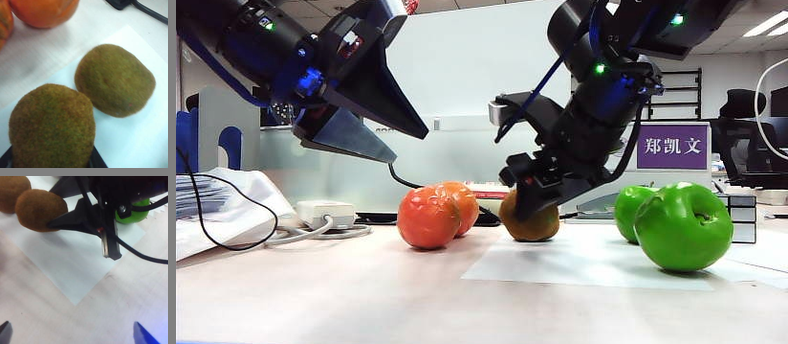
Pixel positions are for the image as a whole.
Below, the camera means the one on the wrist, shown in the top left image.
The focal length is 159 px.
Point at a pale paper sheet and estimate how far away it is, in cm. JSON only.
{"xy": [150, 140], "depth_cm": 16.2}
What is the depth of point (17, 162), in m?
0.077
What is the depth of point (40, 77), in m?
0.166
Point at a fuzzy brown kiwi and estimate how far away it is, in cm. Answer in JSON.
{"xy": [52, 128], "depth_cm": 8.0}
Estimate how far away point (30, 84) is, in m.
0.161
